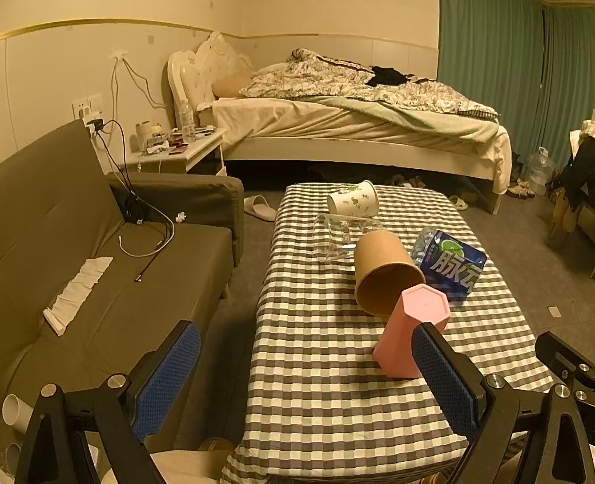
Is the bed at column 351, row 121 more than 0.7 meters from where the picture was taken?
Options: Yes | No
Yes
What's the camera's distance to the table at column 315, row 388?
Options: 0.495 meters | 0.256 meters
0.256 meters
please estimate depth for the grey sofa at column 71, row 264
Options: 1.320 meters | 0.926 meters | 0.650 meters
0.650 meters
Pick the nearer of the white leaf-print cup at column 354, row 199 and the blue drink bottle at column 451, row 264.
Options: the blue drink bottle | the white leaf-print cup
the blue drink bottle
How much distance lies between the bed at column 351, row 121 and the table at column 315, row 388, point to point?
Options: 0.903 meters | 1.417 meters
1.417 meters
Depth check: which is nearer the camera, the spot at pixel column 404, row 93 or the spot at pixel column 357, row 250?
Options: the spot at pixel column 357, row 250 | the spot at pixel column 404, row 93
the spot at pixel column 357, row 250
